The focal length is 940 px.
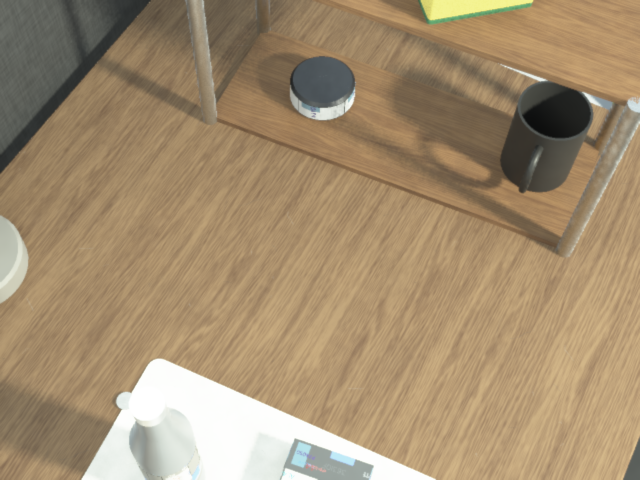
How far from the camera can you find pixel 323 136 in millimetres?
1215

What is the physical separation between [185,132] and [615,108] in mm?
540

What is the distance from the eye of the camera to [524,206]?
45.99 inches

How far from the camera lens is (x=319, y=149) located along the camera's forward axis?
1.205 meters

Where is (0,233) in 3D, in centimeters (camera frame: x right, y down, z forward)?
(-37.5, -0.8, 110.4)

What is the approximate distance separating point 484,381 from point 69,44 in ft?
2.280

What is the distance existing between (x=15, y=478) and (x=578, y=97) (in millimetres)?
772

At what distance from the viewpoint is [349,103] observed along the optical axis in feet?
4.008

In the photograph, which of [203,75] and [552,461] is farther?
[203,75]

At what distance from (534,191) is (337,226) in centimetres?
25.2

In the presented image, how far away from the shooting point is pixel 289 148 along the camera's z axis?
121.5 centimetres

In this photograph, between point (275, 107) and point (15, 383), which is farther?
point (275, 107)

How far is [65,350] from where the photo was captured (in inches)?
42.14

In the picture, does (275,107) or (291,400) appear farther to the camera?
(275,107)

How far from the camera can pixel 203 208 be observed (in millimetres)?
1168

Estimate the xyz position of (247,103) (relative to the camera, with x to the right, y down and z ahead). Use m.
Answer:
(-0.096, -0.180, 1.239)

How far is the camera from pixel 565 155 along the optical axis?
111.3cm

